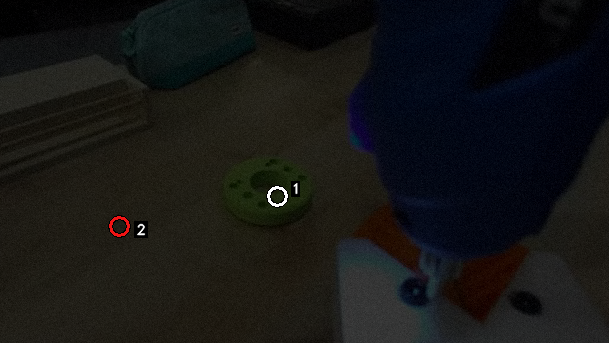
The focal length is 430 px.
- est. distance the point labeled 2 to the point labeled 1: 14.4cm
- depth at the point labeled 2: 38.9cm
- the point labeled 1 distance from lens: 40.7cm
